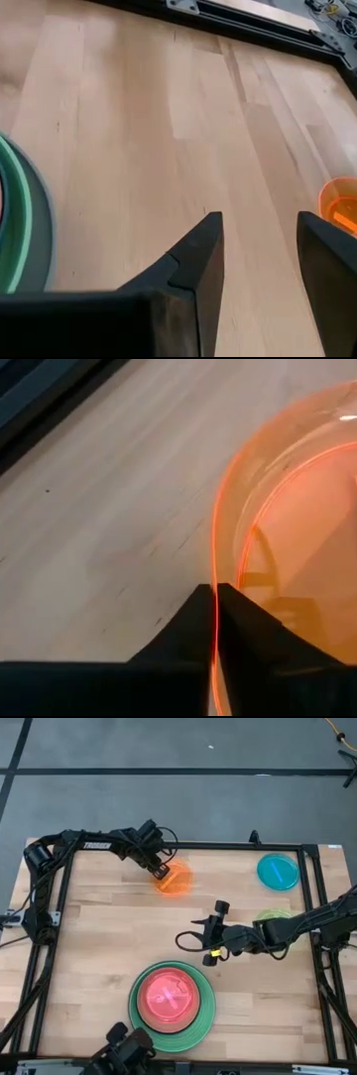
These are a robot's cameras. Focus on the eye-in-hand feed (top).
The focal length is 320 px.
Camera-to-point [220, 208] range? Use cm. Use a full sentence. The depth at point [220, 208] is 29.3 cm.
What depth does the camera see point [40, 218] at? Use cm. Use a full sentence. Point [40, 218] is at a depth of 22.0 cm.
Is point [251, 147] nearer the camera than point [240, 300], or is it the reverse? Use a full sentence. Between point [251, 147] and point [240, 300], the lens is nearest to point [240, 300].
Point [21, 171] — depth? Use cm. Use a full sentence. The depth of point [21, 171] is 22.4 cm.
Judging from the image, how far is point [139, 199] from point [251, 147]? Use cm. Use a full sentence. In the real scene, point [139, 199] and point [251, 147] are separated by 15.1 cm, point to point.
